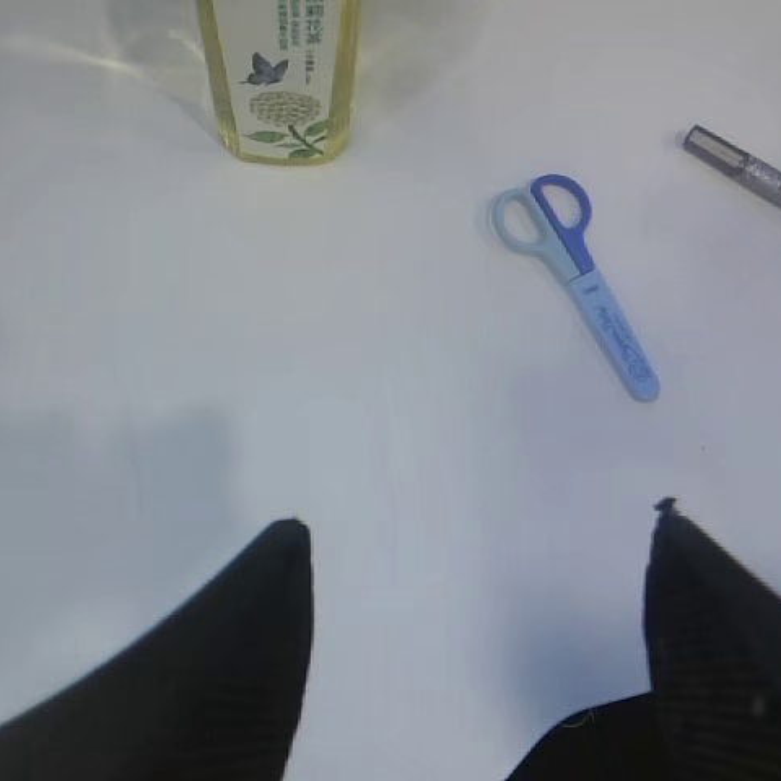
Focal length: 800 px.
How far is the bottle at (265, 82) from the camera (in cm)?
31.5
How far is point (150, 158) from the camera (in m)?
0.366
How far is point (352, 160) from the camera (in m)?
0.386
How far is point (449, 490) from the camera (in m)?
0.353
